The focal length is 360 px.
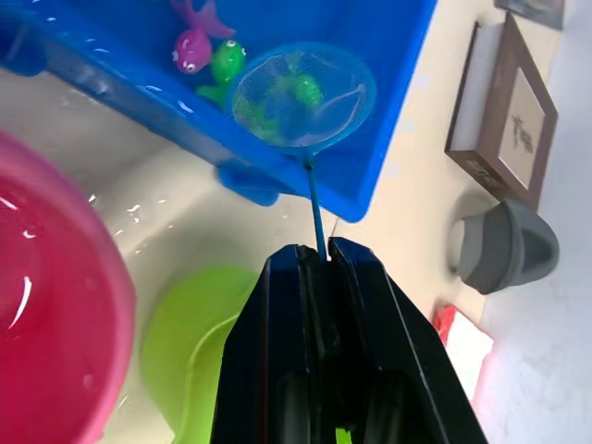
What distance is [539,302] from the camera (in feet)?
1.583

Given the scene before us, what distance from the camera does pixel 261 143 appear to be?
15.3cm

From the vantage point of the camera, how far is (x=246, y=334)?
0.063 metres

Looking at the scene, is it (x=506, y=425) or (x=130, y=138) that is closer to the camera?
(x=130, y=138)

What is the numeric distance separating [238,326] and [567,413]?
0.545 metres

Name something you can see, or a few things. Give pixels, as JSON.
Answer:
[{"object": "blue-rimmed mesh hand net", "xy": [301, 96]}]

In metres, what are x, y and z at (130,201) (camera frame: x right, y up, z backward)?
(-0.089, 0.010, -0.194)

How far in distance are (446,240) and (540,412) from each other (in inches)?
10.01

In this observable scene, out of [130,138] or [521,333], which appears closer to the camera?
[130,138]

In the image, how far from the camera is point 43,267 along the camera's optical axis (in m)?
0.159

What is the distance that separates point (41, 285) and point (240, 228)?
0.375 feet

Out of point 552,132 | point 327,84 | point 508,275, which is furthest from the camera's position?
point 552,132

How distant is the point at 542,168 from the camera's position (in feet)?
1.718

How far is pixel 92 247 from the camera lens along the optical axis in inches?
3.82

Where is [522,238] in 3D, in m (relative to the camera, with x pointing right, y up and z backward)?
(0.231, -0.020, -0.368)

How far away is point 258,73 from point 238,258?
0.395ft

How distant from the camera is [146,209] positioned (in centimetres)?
20.0

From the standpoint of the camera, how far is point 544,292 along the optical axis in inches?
19.01
